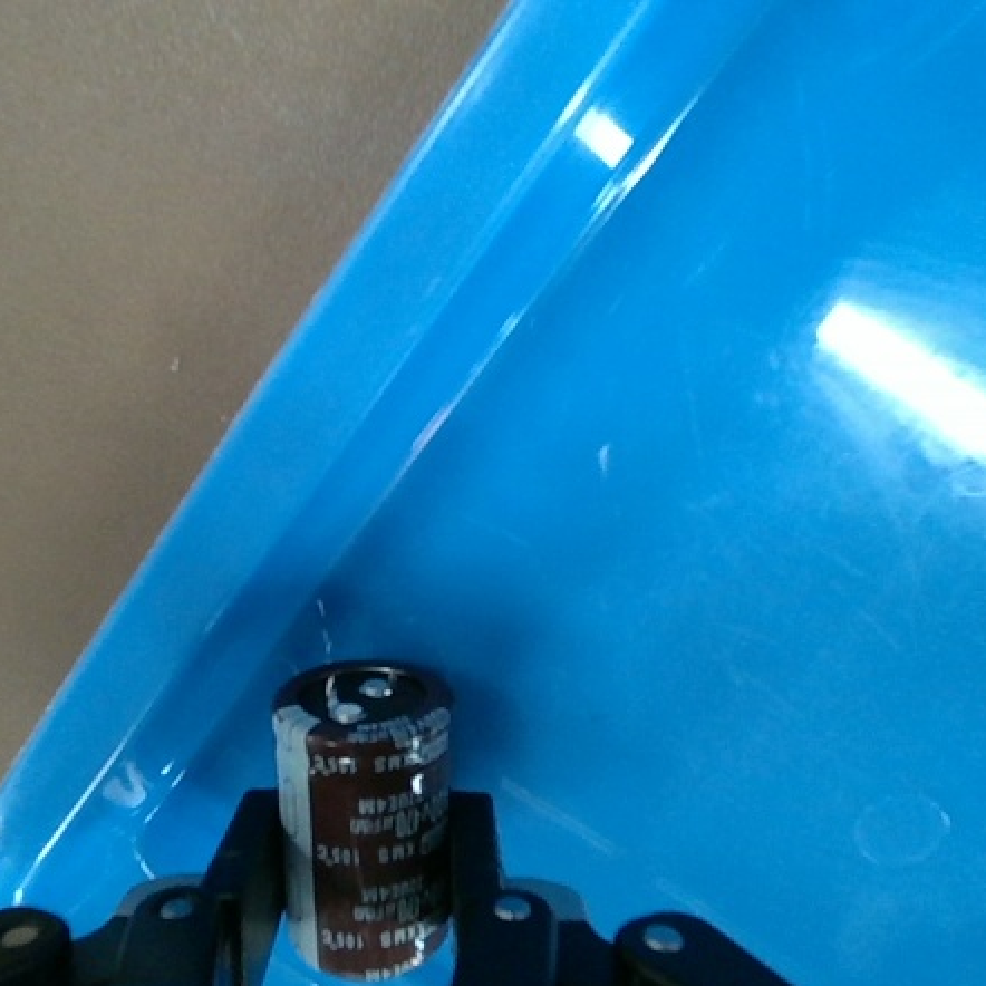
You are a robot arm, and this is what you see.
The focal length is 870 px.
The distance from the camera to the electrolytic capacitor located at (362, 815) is 0.134 meters.
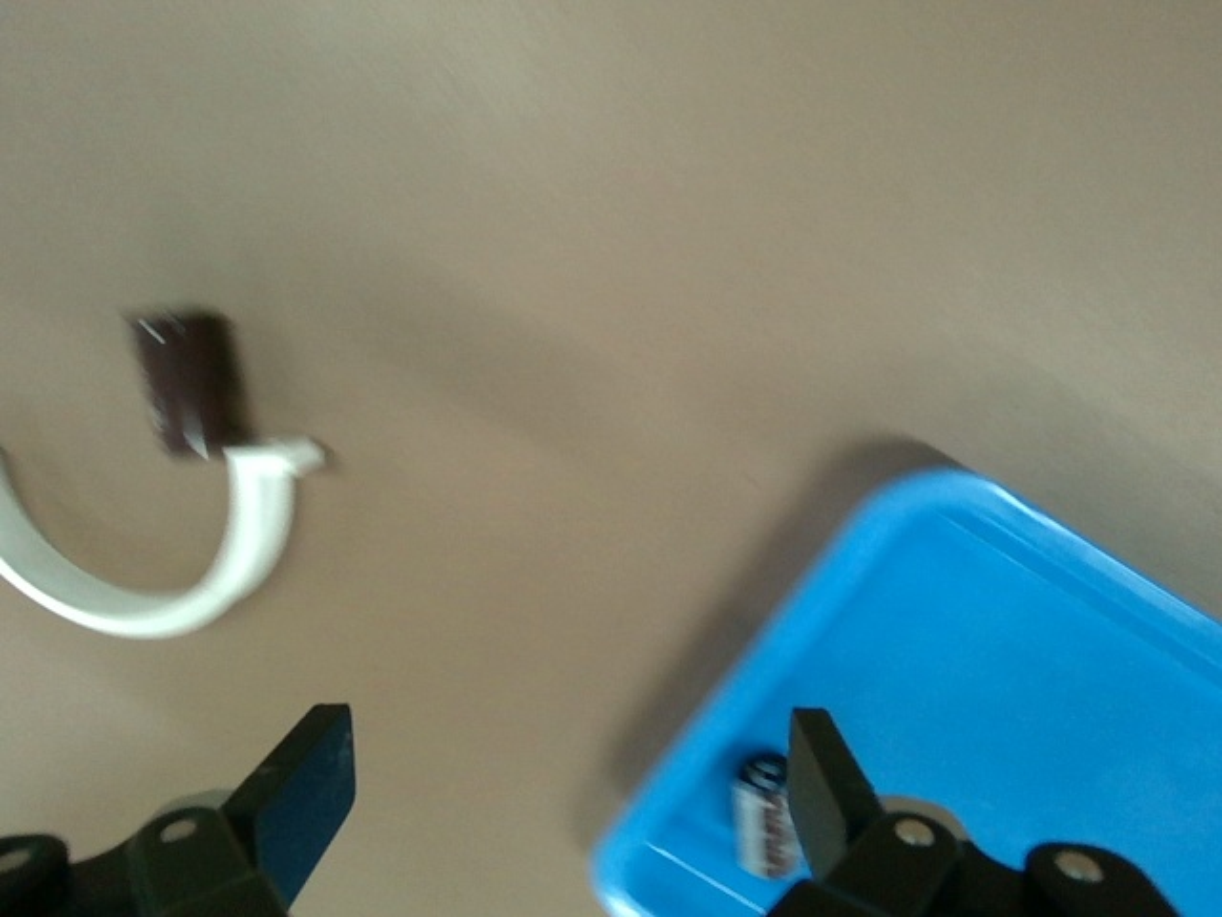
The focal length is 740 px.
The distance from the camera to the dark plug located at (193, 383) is 0.311 meters.
